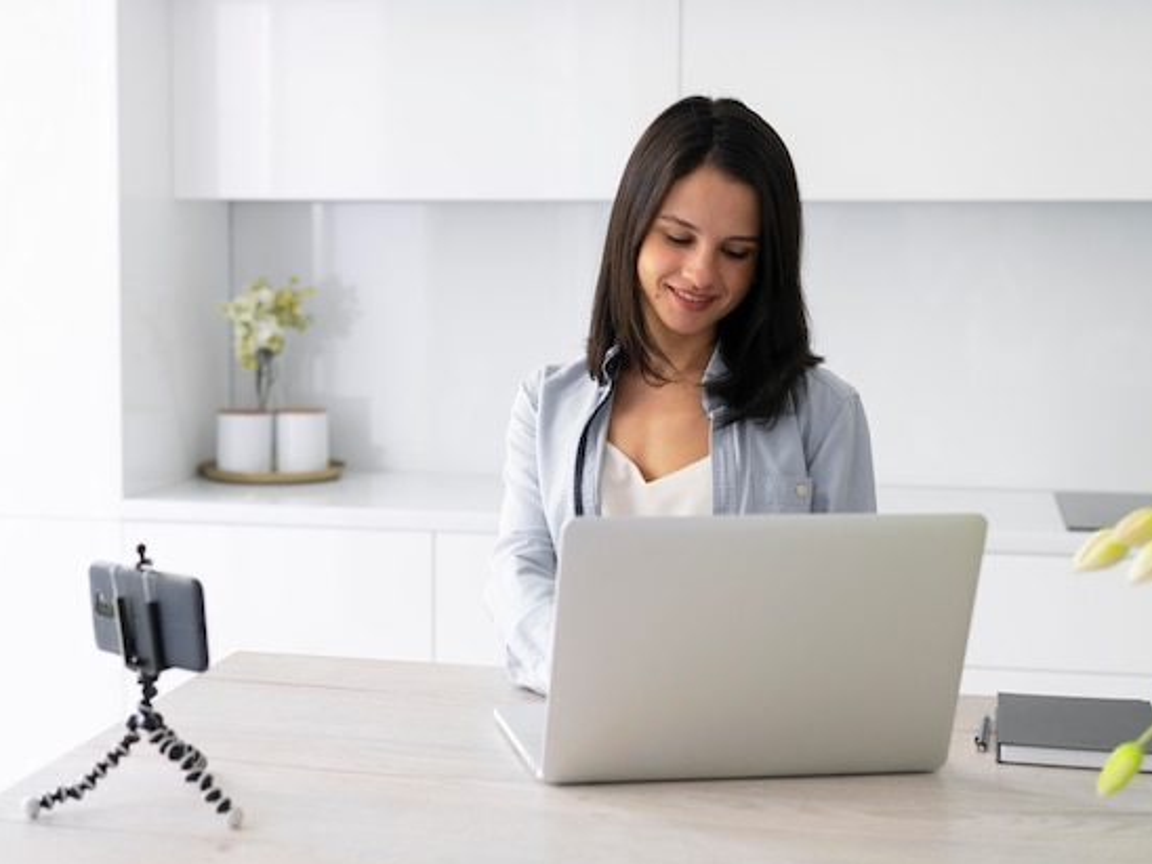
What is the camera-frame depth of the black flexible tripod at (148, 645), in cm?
150.4
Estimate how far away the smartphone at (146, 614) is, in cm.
148.7
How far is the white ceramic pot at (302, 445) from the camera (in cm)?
363.5
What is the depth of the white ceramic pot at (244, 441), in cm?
362.5
